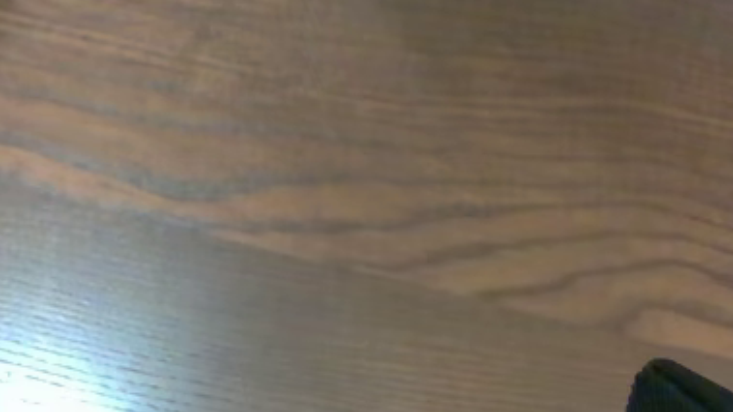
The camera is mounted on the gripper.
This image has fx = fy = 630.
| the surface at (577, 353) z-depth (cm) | 34.1 |
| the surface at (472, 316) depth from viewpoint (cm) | 33.4 |
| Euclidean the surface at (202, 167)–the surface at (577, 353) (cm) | 21.7 |
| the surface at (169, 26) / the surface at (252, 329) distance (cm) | 16.3 |
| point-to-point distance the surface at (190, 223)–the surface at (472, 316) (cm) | 15.3 |
